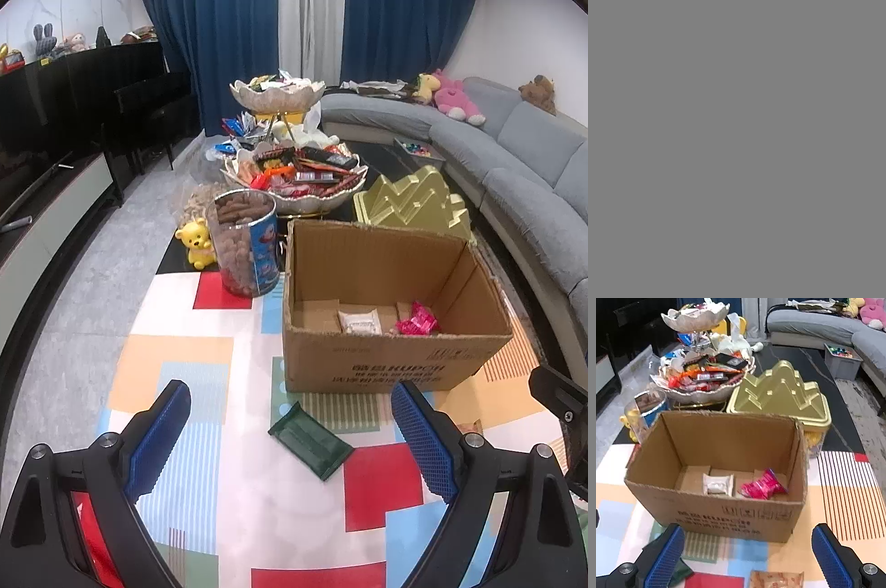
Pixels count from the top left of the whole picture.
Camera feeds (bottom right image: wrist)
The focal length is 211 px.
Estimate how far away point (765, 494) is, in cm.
35.8
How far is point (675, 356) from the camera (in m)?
0.699
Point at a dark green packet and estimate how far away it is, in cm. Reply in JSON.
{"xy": [680, 571], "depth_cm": 30.6}
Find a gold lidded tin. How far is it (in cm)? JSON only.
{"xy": [779, 397], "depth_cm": 37.4}
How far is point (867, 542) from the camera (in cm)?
33.2
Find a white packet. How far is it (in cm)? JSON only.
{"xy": [718, 485], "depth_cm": 38.2}
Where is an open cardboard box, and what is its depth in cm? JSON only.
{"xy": [718, 509], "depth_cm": 25.5}
